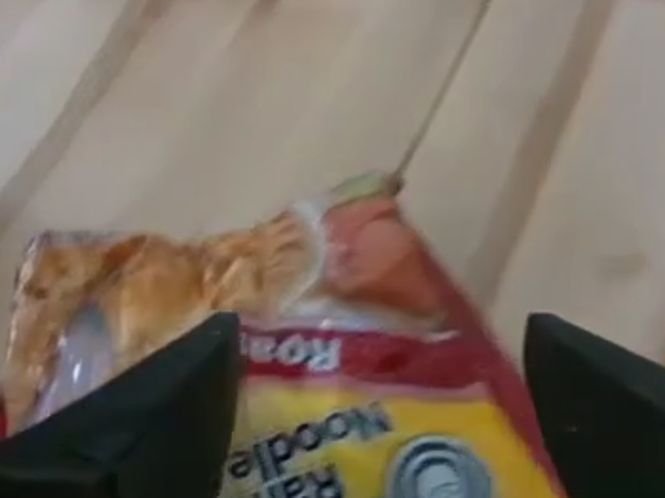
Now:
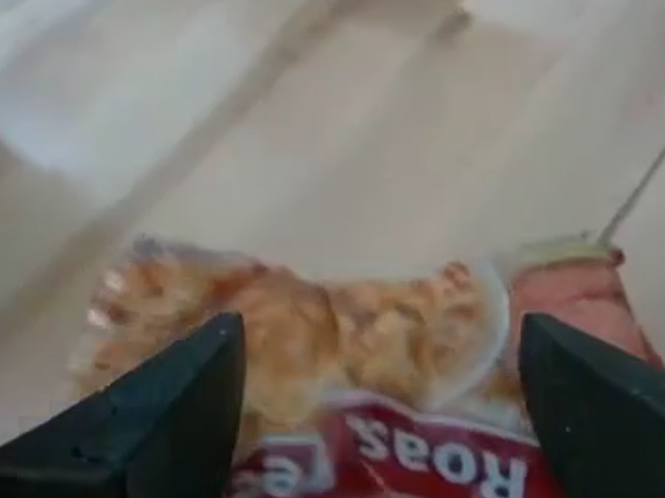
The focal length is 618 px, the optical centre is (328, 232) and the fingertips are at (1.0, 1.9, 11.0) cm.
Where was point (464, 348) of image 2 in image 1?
[295, 271]
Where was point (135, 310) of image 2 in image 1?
[51, 287]
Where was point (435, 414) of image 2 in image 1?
[278, 322]
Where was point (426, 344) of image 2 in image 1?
[265, 275]
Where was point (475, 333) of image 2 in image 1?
[303, 258]
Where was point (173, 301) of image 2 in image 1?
[78, 275]
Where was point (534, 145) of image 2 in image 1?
[345, 97]
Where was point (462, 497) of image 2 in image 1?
[297, 370]
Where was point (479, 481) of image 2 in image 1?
[309, 358]
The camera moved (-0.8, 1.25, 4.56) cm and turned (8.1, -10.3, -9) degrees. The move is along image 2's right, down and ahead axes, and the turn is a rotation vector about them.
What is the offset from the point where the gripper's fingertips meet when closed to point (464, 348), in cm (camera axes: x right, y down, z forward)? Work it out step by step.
Same point in image 1: (295, 271)
Lens distortion: small
Corrected for the turn = (295, 271) rotated by (-8.1, 10.3, 9) degrees = (394, 363)
Shift in x = 394 - 464 = -70 px
Pixels from centre = 394 - 328 = 66 px
Depth = (focal length * move right - pixels from centre * move ahead) / shift = (618 * (-0.8) - 66 * 4.56) / (-70) = (-494.4 - 300.96) / (-70) = -795.36 / (-70) = 11.4 cm
Right of the camera = (x - centre x) * depth / focal length = (464 - 328) * 11.4 / 618 = 2.5 cm
Down from the camera = (y - centre y) * depth / focal length = (348 - 232) * 11.4 / 618 = 2.1 cm
From the fingertips = (right, down, depth) - fingertips = (2.5, 2.1, 11.4) - (1.0, 1.9, 11.0) = (1.5, 0.2, 0.4) cm
Would closing now pinch that exact spot? yes
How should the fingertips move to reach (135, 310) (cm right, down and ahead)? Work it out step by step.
Same point in image 1: (51, 287)
Lens distortion: small
Corrected for the turn = (51, 287) rotated by (-8.1, 10.3, 9) degrees = (160, 336)
Shift in y = 336 - 310 = 26 px
Pixels from centre = 336 - 232 = 104 px
Depth = (focal length * move down - pixels from centre * move ahead) / shift = (618 * 1.25 - 104 * 4.56) / 26 = (772.5 - 474.24) / 26 = 298.26 / 26 = 11.5 cm
Right of the camera = (x - centre x) * depth / focal length = (135 - 328) * 11.5 / 618 = -3.6 cm
Down from the camera = (y - centre y) * depth / focal length = (310 - 232) * 11.5 / 618 = 1.5 cm
From the fingertips = (right, down, depth) - fingertips = (-3.6, 1.5, 11.5) - (1.0, 1.9, 11.0) = (-4.6, -0.4, 0.5) cm
Would closing now pinch that exact spot? maybe
